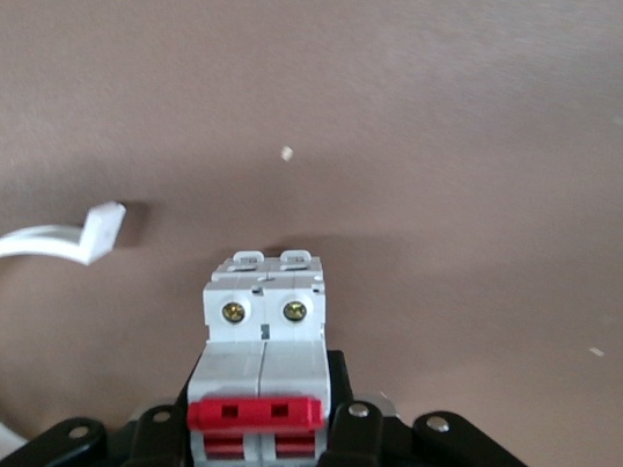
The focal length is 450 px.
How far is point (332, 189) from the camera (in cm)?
18.3
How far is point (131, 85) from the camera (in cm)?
17.9
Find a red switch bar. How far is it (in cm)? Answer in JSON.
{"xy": [265, 411], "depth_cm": 10.6}
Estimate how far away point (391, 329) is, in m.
0.194
